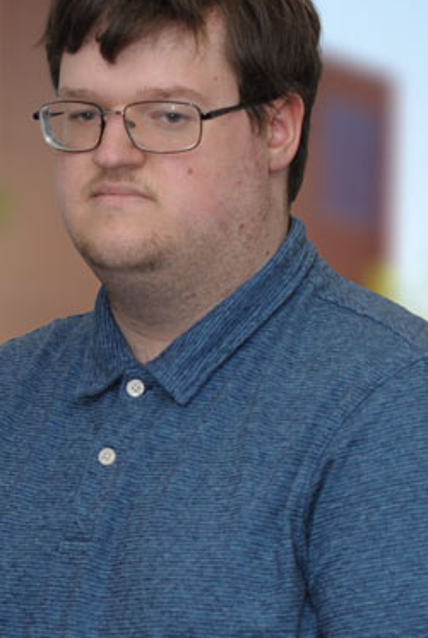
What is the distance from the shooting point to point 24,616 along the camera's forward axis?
251cm

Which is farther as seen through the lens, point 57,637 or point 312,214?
point 312,214

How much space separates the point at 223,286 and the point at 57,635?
399 mm

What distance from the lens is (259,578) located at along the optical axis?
89.6 inches

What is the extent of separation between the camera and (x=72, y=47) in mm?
2539

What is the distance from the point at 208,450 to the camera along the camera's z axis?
2.43 m

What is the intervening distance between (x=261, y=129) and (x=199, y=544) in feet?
1.57

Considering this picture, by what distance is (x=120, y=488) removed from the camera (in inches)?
98.0

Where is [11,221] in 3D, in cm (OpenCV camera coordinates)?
(-111, -53, 1377)

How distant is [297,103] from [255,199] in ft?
0.44

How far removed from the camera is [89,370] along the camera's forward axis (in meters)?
2.70

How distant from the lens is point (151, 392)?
2.58 m

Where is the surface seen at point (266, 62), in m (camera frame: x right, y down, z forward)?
(0.05, -0.26, 2.54)

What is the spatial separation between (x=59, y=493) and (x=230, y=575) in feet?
1.17

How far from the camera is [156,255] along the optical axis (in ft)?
8.11

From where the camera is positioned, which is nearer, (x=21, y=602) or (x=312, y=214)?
(x=21, y=602)

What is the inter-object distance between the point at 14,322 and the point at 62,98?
36.3ft

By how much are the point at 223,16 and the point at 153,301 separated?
0.30 metres

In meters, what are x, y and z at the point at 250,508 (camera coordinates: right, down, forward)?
(0.03, 0.18, 2.31)

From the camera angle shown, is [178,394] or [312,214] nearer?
[178,394]

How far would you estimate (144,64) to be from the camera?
2.46 meters
